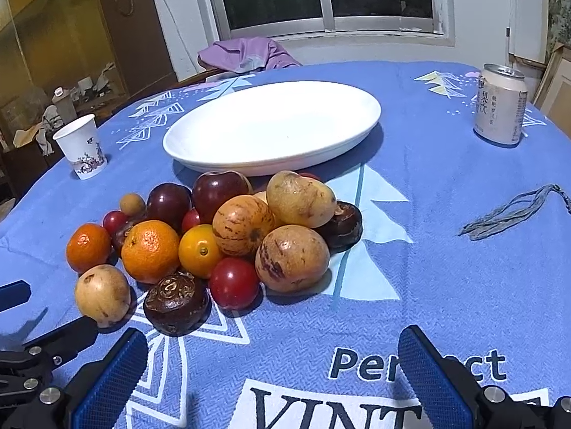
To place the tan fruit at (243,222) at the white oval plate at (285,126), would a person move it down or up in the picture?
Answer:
up
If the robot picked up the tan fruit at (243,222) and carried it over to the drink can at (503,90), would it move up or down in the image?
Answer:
up
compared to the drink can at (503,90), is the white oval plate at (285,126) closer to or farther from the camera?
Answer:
farther
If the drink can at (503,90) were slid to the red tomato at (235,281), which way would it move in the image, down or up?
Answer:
down
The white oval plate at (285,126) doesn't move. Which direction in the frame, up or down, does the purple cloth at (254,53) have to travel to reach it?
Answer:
down
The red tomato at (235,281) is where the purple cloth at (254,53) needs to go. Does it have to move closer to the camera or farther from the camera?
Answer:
closer
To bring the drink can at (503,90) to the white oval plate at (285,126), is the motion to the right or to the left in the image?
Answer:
left
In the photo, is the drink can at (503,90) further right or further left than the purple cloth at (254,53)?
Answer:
right
